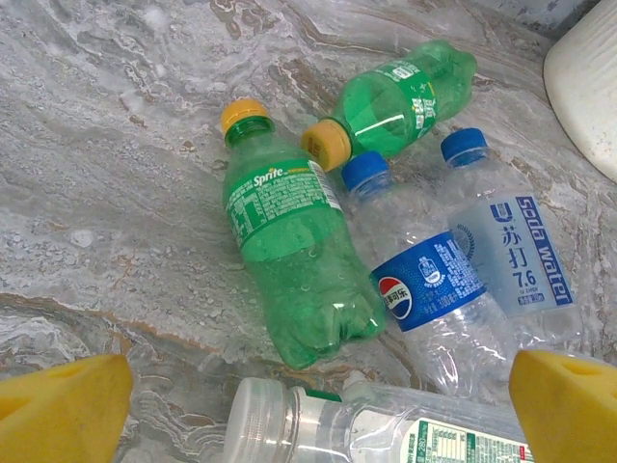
In the wrist camera image, what side-to-side and up-down translation aligns the tool tip with the green-printed label seen at (285, 187)?
1.6 cm left, 0.9 cm up
Left or right: where is the Pepsi bottle seen at (459, 338) relative to the jaws?
Right
If the hand keeps moving straight where it points, how far until the fingertips are level with the Pepsi bottle seen at (459, 338)?
About 9.3 cm
distance from camera to the green bottle seen at (322, 299)?
About 17.5 cm
would 20 cm of forward travel leave the gripper short of the green-printed label seen at (285, 187)
No
